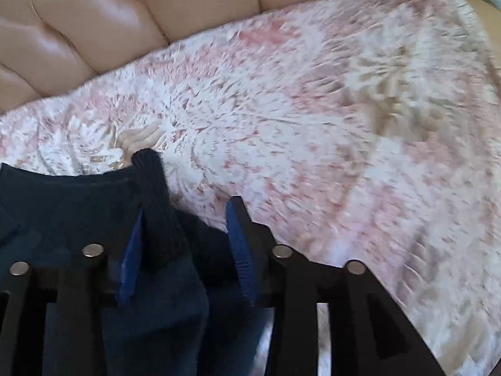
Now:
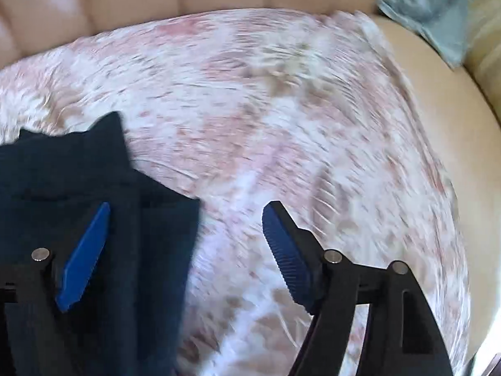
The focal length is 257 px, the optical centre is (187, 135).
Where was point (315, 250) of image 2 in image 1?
on the gripper
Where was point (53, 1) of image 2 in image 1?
[112, 18]
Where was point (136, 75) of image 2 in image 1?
[218, 106]
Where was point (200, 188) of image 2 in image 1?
hidden
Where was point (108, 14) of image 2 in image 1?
[177, 21]
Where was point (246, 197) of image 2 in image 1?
hidden
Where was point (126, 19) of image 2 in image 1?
[199, 24]
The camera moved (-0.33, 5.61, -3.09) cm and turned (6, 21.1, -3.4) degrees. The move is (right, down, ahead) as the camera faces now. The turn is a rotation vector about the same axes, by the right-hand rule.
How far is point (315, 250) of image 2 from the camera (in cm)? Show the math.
Match in image 1: it moves with the camera, so can't triangulate
Depth by eye ~ 7.3 cm
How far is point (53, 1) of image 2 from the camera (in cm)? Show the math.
Match in image 1: (112, 18)
Lens distortion: too large to triangulate
Depth by eye ~ 28.2 cm
